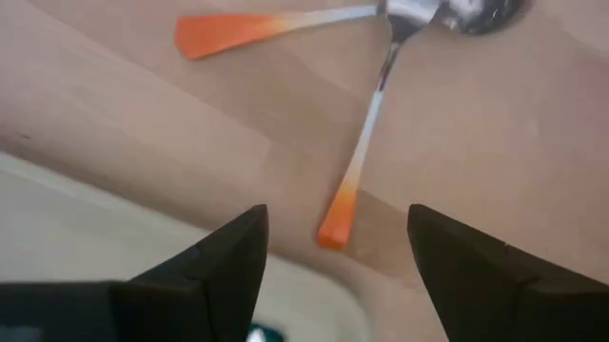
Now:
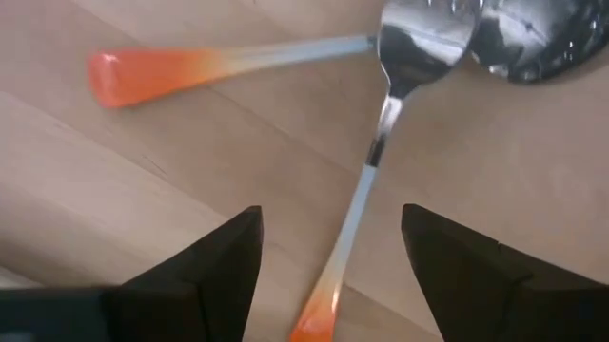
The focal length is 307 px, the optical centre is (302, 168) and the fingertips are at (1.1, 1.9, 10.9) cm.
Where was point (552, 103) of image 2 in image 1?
[488, 49]
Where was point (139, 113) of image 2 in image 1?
[212, 63]
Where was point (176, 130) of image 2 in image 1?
[238, 75]
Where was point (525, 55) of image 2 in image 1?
[470, 18]
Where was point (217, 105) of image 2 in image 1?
[270, 57]
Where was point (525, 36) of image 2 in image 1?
[469, 6]
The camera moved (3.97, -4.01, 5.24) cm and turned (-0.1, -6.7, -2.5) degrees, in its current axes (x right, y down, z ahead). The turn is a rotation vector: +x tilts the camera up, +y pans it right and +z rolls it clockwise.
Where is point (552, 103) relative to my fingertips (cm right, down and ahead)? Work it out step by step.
In image 1: (488, 49)
Lens distortion: small
Corrected for the turn = (488, 49) rotated by (0.1, 6.7, 2.5) degrees = (547, 48)
Disparity in y = 48 − 103 = -55 px
Pixels from centre = 48 − 168 = -120 px
Depth = (focal length × move down − pixels from centre × move ahead) ÷ disparity = (307 × (-4.01) − (-120) × 5.24) ÷ (-55) = (-1231.07 − (-628.8)) ÷ (-55) = -602.27 ÷ (-55) = 11.0 cm
Right of the camera ≈ 9.1 cm
Down from the camera ≈ -2.4 cm
Offset = (right, down, depth) − fingertips = (9.1, -2.4, 11.0) − (1.1, 1.9, 10.9) = (8.0, -4.3, 0.1) cm
Between the fingers? no
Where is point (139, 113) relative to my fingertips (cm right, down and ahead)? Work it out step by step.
In image 1: (212, 63)
Lens distortion: small
Corrected for the turn = (212, 63) rotated by (0.1, 6.7, 2.5) degrees = (254, 62)
Disparity in x = 254 − 139 = 115 px
Pixels from centre = 254 − 302 = -48 px
Depth = (focal length × move right − pixels from centre × move ahead) ÷ disparity = (307 × 3.97 − (-48) × 5.24) ÷ 115 = (1218.79 − (-251.52)) ÷ 115 = 1470.31 ÷ 115 = 12.8 cm
Right of the camera = (x − centre x) × depth ÷ focal length = (139 − 302) × 12.8 ÷ 307 = -6.8 cm
Down from the camera = (y − centre y) × depth ÷ focal length = (113 − 168) × 12.8 ÷ 307 = -2.3 cm
Offset = (right, down, depth) − fingertips = (-6.8, -2.3, 12.8) − (1.1, 1.9, 10.9) = (-7.9, -4.2, 1.9) cm
Between the fingers? no
